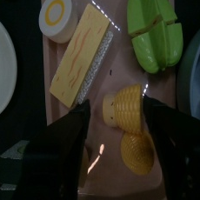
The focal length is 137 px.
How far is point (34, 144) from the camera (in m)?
0.074
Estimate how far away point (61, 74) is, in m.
0.143
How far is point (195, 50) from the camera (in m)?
0.125
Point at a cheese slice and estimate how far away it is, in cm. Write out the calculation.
Position in the image: (78, 55)
Opposite edges: (66, 50), (92, 61)
Apparent size = √((92 − 66)² + (61 − 50)²) = 28 px
Actual size ≈ 2.8 cm
Depth = focal length × actual size ÷ apparent size = 137 × 2.8 ÷ 28 = 13.7 cm
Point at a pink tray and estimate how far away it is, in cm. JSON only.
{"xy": [62, 111], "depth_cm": 17.6}
